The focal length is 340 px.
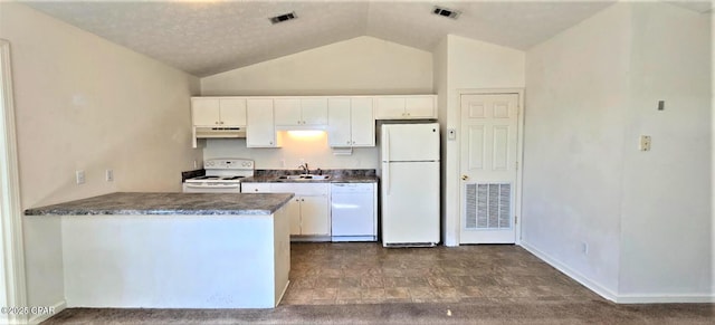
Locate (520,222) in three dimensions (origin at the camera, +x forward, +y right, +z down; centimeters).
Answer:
(425, 205, 76)

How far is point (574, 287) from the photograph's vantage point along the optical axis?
9.89ft

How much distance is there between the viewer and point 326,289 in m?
3.03

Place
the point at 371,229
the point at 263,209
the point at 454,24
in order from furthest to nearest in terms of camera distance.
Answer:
1. the point at 371,229
2. the point at 454,24
3. the point at 263,209

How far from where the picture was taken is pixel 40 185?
2449mm

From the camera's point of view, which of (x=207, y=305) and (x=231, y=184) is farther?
(x=231, y=184)

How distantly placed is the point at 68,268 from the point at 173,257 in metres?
0.84

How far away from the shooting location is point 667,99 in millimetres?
2631

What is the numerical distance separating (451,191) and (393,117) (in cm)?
125

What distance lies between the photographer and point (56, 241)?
8.45 feet

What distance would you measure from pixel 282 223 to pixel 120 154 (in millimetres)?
1775

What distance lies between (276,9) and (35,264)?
282cm

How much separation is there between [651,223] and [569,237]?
0.70m

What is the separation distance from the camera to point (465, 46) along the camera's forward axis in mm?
4105

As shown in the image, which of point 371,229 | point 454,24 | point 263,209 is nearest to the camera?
point 263,209

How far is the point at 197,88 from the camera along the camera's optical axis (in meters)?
4.84

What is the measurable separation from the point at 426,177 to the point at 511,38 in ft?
6.09

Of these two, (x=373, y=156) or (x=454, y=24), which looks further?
(x=373, y=156)

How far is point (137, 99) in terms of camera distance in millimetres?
3514

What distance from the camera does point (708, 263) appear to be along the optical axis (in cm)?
273

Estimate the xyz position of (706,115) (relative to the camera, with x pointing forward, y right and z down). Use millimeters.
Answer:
(2635, 2731, -367)

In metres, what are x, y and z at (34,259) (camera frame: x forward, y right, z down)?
(2.41, -2.31, 0.69)

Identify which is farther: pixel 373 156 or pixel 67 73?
pixel 373 156
